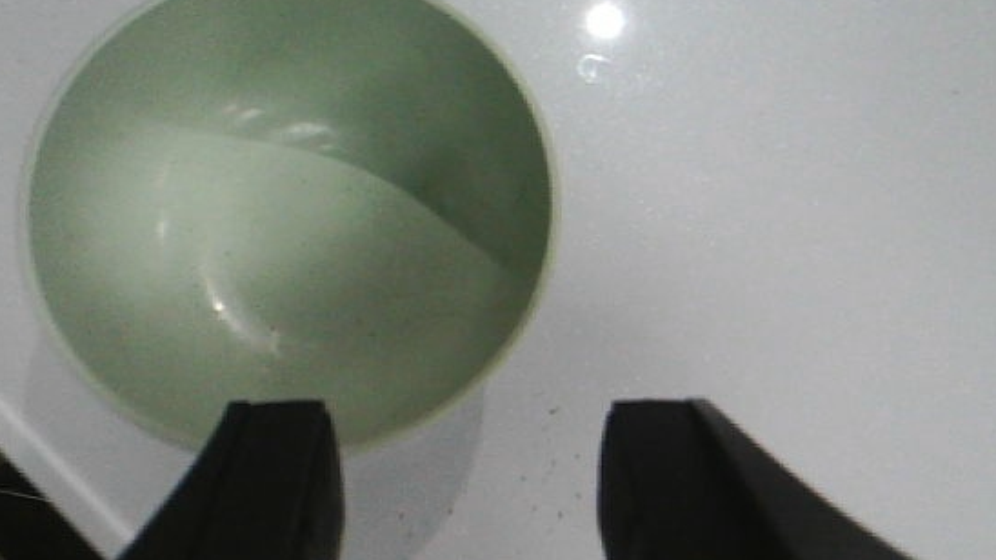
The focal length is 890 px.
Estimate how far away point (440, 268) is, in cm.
26.5
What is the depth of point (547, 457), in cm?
26.9
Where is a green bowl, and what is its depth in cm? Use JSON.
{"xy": [291, 195], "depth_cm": 26.9}
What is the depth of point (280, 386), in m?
0.251
